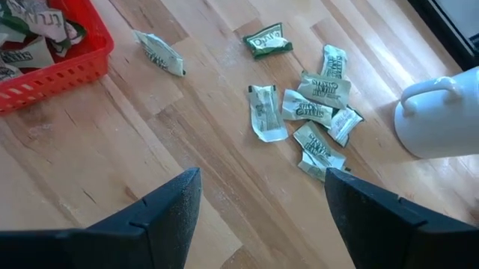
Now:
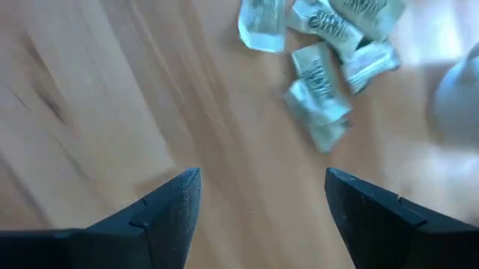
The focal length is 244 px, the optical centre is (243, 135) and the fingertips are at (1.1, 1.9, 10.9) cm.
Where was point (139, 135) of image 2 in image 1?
[212, 229]
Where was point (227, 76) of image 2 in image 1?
[258, 165]
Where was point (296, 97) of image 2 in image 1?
[307, 163]
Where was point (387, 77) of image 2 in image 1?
[359, 127]
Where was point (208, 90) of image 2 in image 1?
[248, 179]
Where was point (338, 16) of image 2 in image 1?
[313, 103]
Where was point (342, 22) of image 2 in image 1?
[316, 105]
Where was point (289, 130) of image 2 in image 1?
[311, 188]
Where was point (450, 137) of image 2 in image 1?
[423, 153]
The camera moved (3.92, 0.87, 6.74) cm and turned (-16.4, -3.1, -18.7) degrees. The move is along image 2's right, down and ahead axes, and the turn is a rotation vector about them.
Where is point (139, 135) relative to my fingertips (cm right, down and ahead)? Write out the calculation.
In image 1: (212, 229)
Lens distortion: small
With the camera's turn undone = (212, 229) rotated by (16.4, 3.1, 18.7) degrees = (211, 144)
Disparity in x = 211 - 139 = 72 px
Pixels from centre = 211 - 243 = -32 px
Depth = (focal length * move right - pixels from centre * move ahead) / disparity = (244 * 3.92 - (-32) * 6.74) / 72 = (956.48 - (-215.68)) / 72 = 1172.16 / 72 = 16.3 cm
Right of the camera = (x - centre x) * depth / focal length = (139 - 243) * 16.3 / 244 = -6.9 cm
Down from the camera = (y - centre y) * depth / focal length = (135 - 135) * 16.3 / 244 = 0.0 cm
From the fingertips = (right, down, depth) - fingertips = (-6.9, 0.0, 16.3) - (1.1, 1.9, 10.9) = (-8.0, -1.9, 5.4) cm
If I closed now, would that point be between the fingertips? no
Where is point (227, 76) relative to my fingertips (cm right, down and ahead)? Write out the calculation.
In image 1: (258, 165)
Lens distortion: small
With the camera's turn undone = (258, 165) rotated by (16.4, 3.1, 18.7) degrees = (272, 101)
Disparity in x = 272 - 227 = 45 px
Pixels from centre = 272 - 243 = 29 px
Depth = (focal length * move right - pixels from centre * move ahead) / disparity = (244 * 3.92 - 29 * 6.74) / 45 = (956.48 - 195.46) / 45 = 761.02 / 45 = 16.9 cm
Right of the camera = (x - centre x) * depth / focal length = (227 - 243) * 16.9 / 244 = -1.1 cm
Down from the camera = (y - centre y) * depth / focal length = (76 - 135) * 16.9 / 244 = -4.1 cm
From the fingertips = (right, down, depth) - fingertips = (-1.1, -4.1, 16.9) - (1.1, 1.9, 10.9) = (-2.2, -6.0, 6.0) cm
If I closed now, would that point be between the fingertips? no
